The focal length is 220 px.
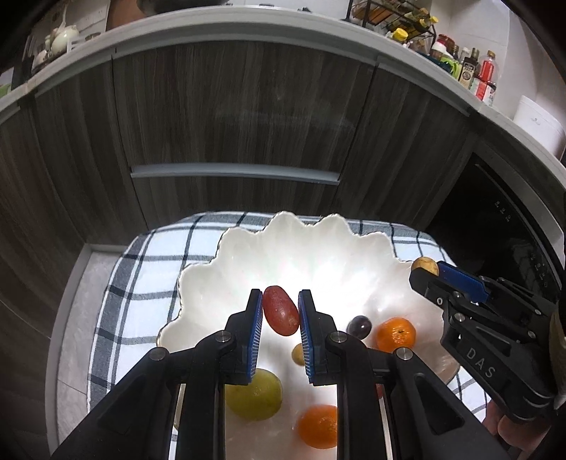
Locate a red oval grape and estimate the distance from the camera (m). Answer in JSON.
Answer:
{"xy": [281, 310], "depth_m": 0.108}

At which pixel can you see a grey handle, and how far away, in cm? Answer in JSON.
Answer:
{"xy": [234, 173], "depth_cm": 52.3}

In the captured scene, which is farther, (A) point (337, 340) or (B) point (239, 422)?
(B) point (239, 422)

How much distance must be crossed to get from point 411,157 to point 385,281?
0.467 metres

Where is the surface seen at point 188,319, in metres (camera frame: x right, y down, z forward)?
(-0.078, 0.066, 0.163)

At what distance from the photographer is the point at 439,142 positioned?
461mm

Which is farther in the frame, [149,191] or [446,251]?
[446,251]

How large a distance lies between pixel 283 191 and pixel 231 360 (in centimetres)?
55.1

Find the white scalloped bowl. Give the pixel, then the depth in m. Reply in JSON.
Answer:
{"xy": [300, 244], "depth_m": 0.248}

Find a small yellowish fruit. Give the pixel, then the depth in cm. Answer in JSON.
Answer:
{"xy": [297, 353], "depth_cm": 18.6}

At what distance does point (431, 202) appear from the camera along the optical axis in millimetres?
639

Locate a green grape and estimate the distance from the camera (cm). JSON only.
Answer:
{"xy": [254, 392], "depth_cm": 13.3}

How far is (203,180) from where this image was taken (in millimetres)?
531

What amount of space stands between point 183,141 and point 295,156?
0.279m

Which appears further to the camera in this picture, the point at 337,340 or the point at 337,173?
the point at 337,173

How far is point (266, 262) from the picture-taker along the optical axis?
0.236m

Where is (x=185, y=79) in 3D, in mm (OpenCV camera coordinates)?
(-199, -340, 328)

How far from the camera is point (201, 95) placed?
36.3 centimetres

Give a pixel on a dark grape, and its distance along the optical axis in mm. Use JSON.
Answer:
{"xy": [358, 325], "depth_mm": 207}

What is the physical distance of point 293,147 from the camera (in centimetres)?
48.9

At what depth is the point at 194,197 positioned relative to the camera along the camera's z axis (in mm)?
571

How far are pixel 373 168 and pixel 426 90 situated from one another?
27.9 centimetres

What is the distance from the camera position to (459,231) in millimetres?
523
